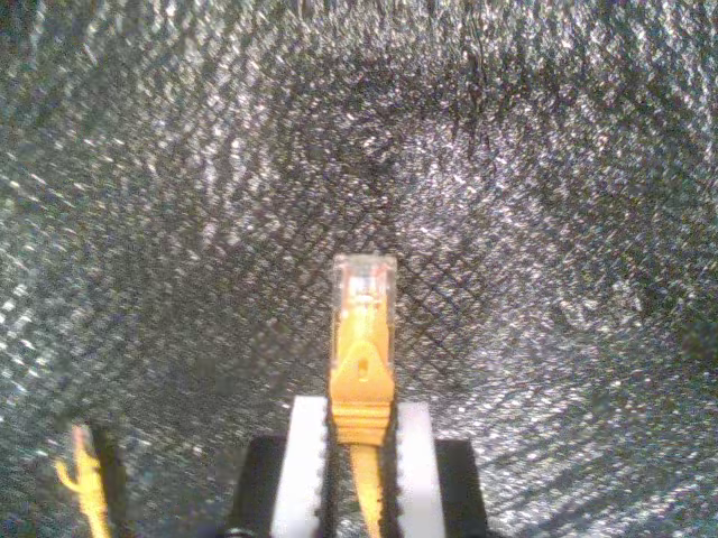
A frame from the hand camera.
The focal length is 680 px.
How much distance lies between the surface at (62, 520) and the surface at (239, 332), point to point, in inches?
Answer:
4.7 inches
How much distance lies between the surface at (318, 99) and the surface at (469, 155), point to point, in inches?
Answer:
2.7 inches
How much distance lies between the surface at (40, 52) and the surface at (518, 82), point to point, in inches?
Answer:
8.1 inches
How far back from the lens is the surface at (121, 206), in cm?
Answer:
30.0 centimeters
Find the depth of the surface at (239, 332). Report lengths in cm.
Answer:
30.4 centimeters
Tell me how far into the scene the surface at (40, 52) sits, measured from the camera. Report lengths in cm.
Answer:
29.5 centimeters
